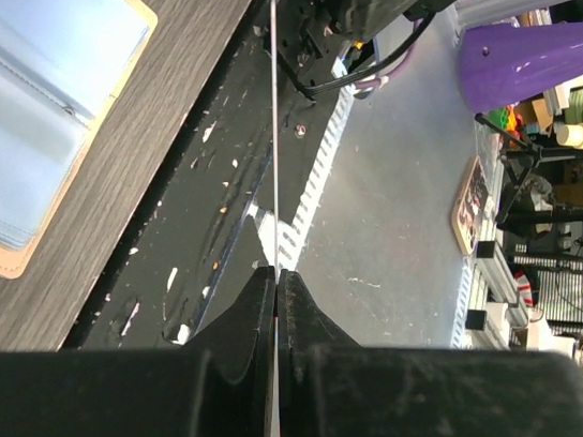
(1) Can you tell how far the spot at pixel <514, 109> is from the camera? Roughly is fine.
Solution: 87 centimeters.
(2) Tell me: the spot at pixel <57, 334> or the spot at pixel <224, 17>, which is nearer the camera?
Solution: The spot at pixel <57, 334>.
(3) How much distance separates the camera from the spot at pixel <243, 154>? Roughly is fine.
Solution: 31 centimeters.
(4) Find the distance between the spot at pixel <220, 149> and the camera. Roughly is fine.
Solution: 30 centimeters.
(5) Note to self: check how much farther the spot at pixel <398, 27> is from the camera than the spot at pixel <187, 208>. Roughly is fine.
Solution: 25 centimeters.
(6) distance the spot at pixel <57, 334> and the spot at pixel <224, 17>
Roughly is fine.
Solution: 22 centimeters.
(7) Distance from the spot at pixel <187, 208> to the spot at pixel <243, 154>? Roughly is fine.
Solution: 6 centimeters.
